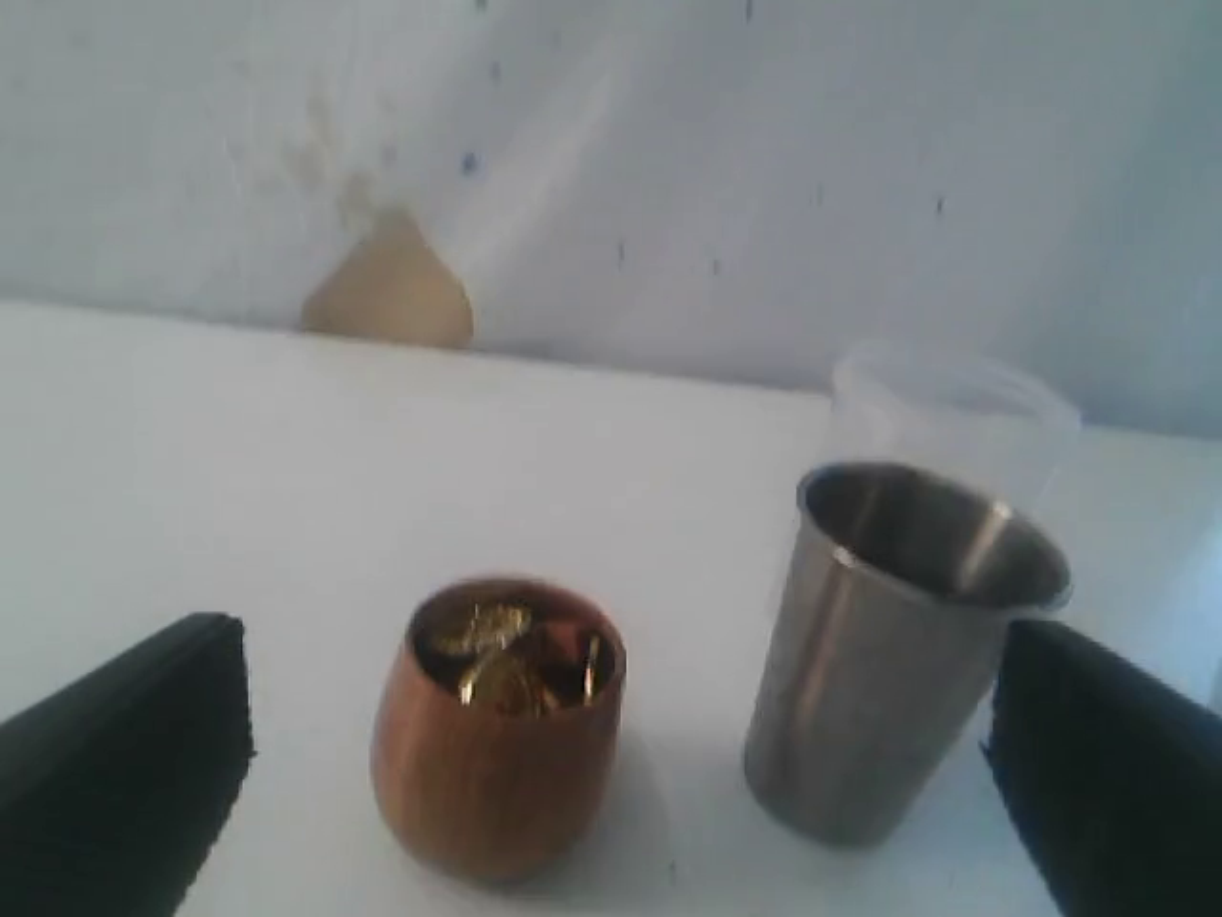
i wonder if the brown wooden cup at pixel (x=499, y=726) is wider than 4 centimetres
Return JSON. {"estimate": true}
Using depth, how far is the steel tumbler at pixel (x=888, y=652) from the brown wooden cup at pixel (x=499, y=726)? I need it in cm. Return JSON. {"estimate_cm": 11.7}
